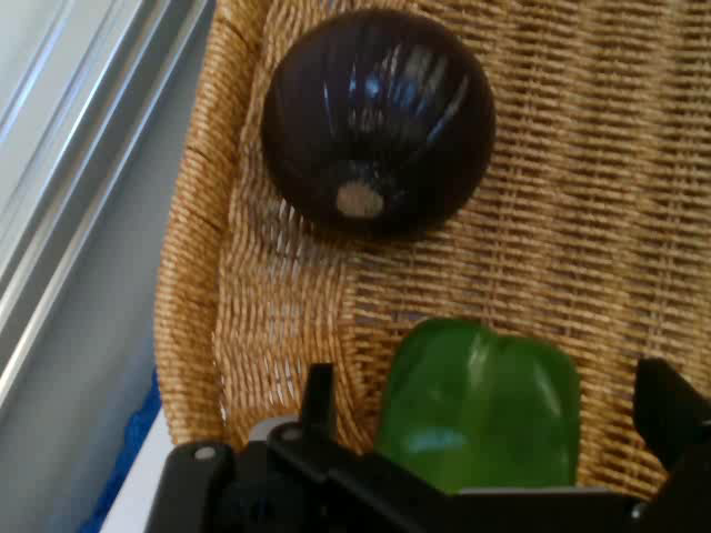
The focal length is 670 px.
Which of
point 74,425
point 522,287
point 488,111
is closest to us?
point 488,111

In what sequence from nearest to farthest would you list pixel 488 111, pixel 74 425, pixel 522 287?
pixel 488 111 < pixel 522 287 < pixel 74 425

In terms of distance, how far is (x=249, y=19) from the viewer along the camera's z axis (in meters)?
0.243

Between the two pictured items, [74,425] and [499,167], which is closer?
[499,167]

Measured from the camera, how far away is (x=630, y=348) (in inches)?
9.67

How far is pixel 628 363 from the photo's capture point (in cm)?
24.6

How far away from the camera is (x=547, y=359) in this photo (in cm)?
22.2

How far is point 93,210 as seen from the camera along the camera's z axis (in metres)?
0.401

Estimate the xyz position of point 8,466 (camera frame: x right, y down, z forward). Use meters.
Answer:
(-0.214, 0.124, 0.417)

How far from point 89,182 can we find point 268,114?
0.655ft

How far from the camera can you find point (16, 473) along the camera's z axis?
1.394ft

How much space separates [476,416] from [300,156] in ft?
0.339

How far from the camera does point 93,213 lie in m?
0.401

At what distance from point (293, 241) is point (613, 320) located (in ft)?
0.406

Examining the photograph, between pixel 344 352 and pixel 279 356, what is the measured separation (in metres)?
0.026

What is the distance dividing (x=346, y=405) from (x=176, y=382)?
6.7 centimetres

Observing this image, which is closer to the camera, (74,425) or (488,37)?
(488,37)

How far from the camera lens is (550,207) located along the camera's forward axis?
26.3 centimetres

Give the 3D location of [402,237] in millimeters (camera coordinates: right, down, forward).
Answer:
(17, -11, 246)

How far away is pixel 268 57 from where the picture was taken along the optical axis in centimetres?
25.5

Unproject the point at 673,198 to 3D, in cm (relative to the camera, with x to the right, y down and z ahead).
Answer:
(11.8, -2.5, 25.2)

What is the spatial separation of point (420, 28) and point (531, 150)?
0.075 m

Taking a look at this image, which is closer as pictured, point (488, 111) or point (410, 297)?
point (488, 111)
